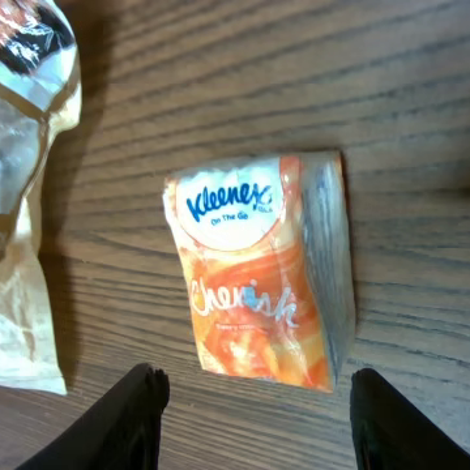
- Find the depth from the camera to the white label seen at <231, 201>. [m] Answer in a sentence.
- The estimated depth of the white label seen at <231, 201> from the camera is 0.122 m.
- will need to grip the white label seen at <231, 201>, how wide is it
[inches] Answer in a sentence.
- Side to side, the width of the white label seen at <231, 201> is about 0.9 in.
